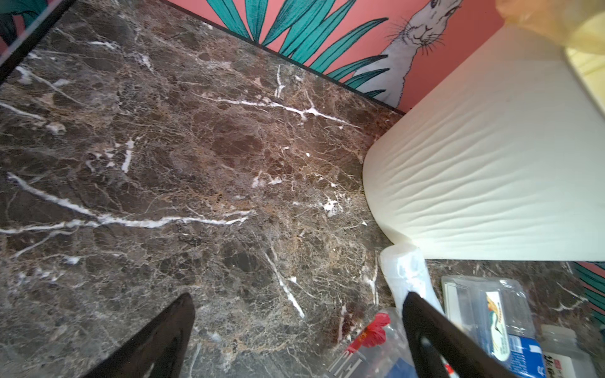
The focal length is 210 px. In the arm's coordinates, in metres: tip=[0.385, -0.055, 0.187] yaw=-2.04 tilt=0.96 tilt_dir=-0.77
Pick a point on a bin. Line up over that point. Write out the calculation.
Bin: at (491, 163)
Spot straight below the gripper: (237, 293)
Error right in the picture ≈ 0.185 m
Error up in the picture ≈ 0.101 m
Picture right, in the arm's axes = (cos(yaw), sin(yaw)) = (cos(-2.04), sin(-2.04)) = (-0.452, -0.892)
Picture up, in the arm's axes = (-sin(yaw), cos(yaw)) = (0.892, -0.452)
Move = error right · picture right + error up · picture up = 0.185 · (-0.452, -0.892) + 0.101 · (0.892, -0.452) = (0.006, -0.211) m
Target = tip + move = (0.385, -0.055) + (0.006, -0.211) = (0.391, -0.266) m
Distance to move = √(0.006² + (-0.211)²) = 0.211 m
Lined up already (within 0.02 m)? 0.211 ≥ 0.02, so no
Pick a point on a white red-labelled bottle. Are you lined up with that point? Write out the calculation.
White red-labelled bottle: at (406, 272)
Spot straight below the gripper: (237, 293)
Error right in the picture ≈ 0.196 m
Error up in the picture ≈ 0.022 m
Picture right, in the arm's axes = (cos(yaw), sin(yaw)) = (cos(-2.04), sin(-2.04)) = (-0.452, -0.892)
Picture up, in the arm's axes = (-sin(yaw), cos(yaw)) = (0.892, -0.452)
Move = error right · picture right + error up · picture up = 0.196 · (-0.452, -0.892) + 0.022 · (0.892, -0.452) = (-0.069, -0.185) m
Target = tip + move = (0.385, -0.055) + (-0.069, -0.185) = (0.316, -0.240) m
Distance to move = √((-0.069)² + (-0.185)²) = 0.197 m
Lined up (within 0.02 m)? 0.197 ≥ 0.02, so no
